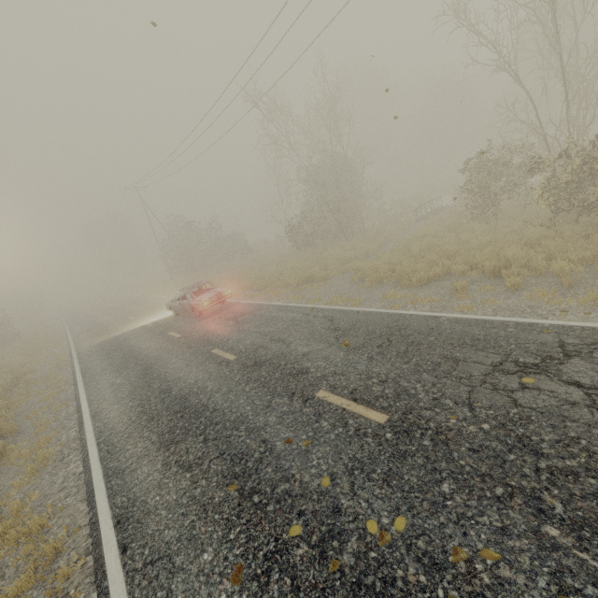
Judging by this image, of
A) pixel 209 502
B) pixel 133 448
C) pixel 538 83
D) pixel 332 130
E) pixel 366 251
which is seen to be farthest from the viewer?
pixel 538 83

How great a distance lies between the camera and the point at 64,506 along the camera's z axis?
5.30m

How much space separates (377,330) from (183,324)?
32.4 ft

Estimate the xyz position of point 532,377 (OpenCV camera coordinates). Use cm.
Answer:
(336, 114, 430)

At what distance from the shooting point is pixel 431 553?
274cm

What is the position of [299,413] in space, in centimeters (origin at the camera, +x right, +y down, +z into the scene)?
(1, 199, 521)

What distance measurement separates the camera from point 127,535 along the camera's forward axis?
13.5 ft

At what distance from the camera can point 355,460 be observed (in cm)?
394

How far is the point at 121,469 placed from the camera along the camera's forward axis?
551 cm

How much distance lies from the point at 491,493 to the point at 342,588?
172 centimetres

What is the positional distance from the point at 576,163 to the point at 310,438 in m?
11.2

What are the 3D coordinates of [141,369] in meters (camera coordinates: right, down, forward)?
(-5.31, 2.38, 10.09)

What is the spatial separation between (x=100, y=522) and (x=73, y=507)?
1.17 meters

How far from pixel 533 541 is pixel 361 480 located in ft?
5.43

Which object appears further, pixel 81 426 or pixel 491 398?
pixel 81 426

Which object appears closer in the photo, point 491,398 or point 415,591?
point 415,591

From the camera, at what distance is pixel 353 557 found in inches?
115

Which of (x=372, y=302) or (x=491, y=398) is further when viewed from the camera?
(x=372, y=302)

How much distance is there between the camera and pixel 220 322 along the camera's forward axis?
12.2m

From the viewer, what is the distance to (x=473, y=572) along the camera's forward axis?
2527mm

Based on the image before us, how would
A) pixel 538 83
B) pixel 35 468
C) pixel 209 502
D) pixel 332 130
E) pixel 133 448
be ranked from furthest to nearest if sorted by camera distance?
pixel 538 83 → pixel 332 130 → pixel 35 468 → pixel 133 448 → pixel 209 502
